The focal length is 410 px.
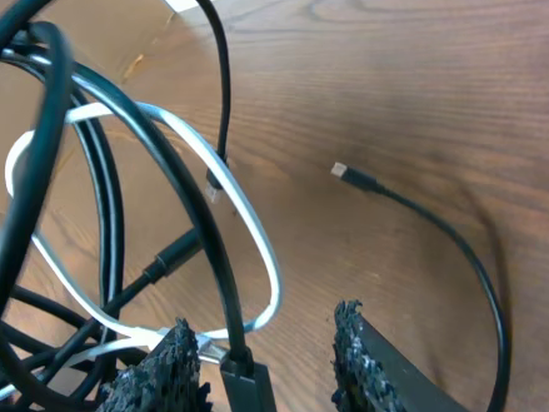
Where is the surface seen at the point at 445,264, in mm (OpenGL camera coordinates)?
(106, -36, -257)

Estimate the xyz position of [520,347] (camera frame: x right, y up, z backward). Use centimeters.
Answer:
(12.5, -7.2, -21.2)

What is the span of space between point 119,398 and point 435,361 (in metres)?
0.212

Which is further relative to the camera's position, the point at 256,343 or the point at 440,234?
the point at 256,343

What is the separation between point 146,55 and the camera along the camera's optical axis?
905mm

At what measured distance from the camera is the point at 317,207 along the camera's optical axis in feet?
1.137

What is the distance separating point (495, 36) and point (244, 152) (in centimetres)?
25.6

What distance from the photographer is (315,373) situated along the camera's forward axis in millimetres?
270

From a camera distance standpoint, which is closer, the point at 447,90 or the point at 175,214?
the point at 447,90

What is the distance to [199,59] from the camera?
0.689 metres

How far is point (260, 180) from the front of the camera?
41.3 cm

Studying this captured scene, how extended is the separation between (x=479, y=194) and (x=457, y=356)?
10.4 centimetres

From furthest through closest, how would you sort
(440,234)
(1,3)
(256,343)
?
(1,3) > (256,343) > (440,234)

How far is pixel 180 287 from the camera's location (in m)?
0.400

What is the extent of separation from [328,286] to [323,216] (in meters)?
0.063

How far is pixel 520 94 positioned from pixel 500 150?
0.047m

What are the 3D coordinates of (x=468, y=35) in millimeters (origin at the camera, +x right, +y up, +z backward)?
(161, 142, -347)

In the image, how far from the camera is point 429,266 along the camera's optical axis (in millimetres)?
263

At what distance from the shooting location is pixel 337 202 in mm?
337

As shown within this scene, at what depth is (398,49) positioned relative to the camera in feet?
1.287

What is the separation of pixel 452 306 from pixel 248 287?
0.537 feet

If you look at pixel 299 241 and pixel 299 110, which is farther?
pixel 299 110

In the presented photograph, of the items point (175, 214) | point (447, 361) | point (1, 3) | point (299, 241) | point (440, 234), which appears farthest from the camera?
point (1, 3)
